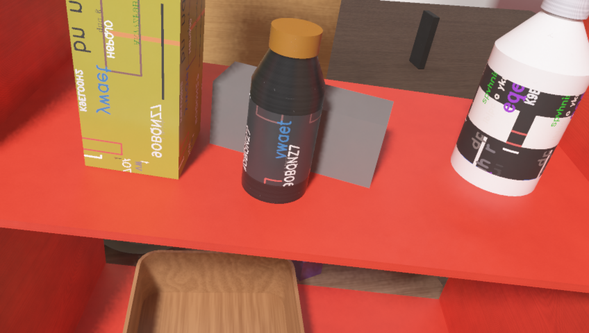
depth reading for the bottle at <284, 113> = 287 millimeters
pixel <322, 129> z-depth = 341 millimeters
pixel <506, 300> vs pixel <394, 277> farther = pixel <394, 277>
